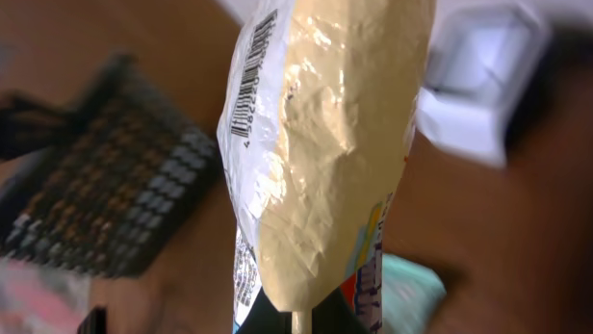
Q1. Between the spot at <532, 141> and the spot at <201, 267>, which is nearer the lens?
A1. the spot at <532, 141>

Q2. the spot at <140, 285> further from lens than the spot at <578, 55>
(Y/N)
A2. Y

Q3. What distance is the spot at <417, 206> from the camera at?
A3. approx. 336 millimeters

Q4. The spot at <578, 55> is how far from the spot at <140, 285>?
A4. approx. 748 millimeters

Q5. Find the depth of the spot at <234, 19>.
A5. approx. 938 millimeters

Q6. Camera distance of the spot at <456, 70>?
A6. approx. 309 millimeters

